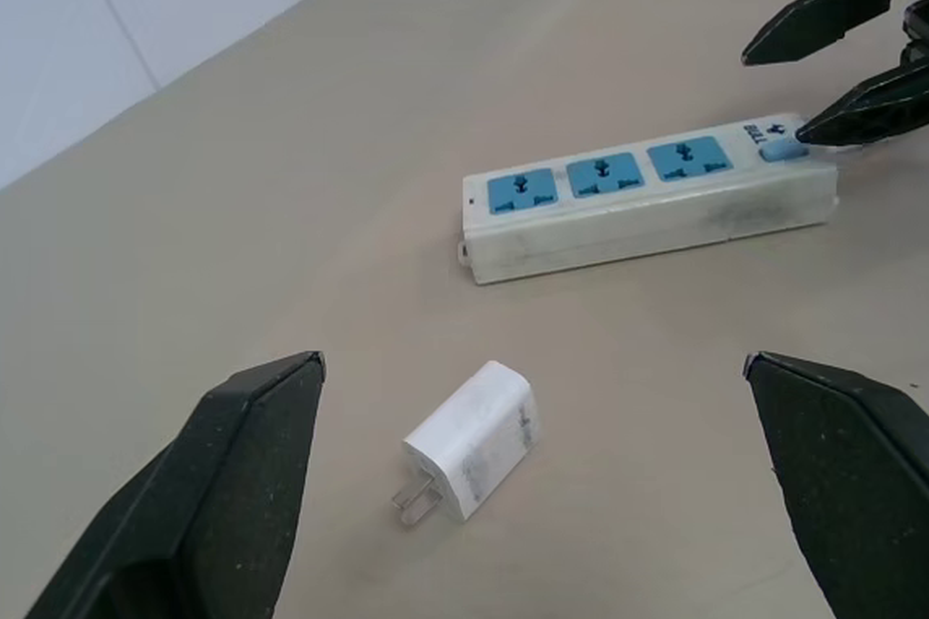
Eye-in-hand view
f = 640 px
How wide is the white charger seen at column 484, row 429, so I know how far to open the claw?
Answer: Roughly 3.5 cm.
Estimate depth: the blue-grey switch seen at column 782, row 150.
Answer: Somewhere near 29.6 cm.
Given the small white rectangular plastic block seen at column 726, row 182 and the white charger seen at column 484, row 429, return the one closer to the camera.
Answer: The white charger is nearer.
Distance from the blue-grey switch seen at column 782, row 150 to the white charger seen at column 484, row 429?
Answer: Roughly 19.7 cm in a straight line.
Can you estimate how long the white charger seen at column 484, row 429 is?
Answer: Somewhere around 6.5 cm.
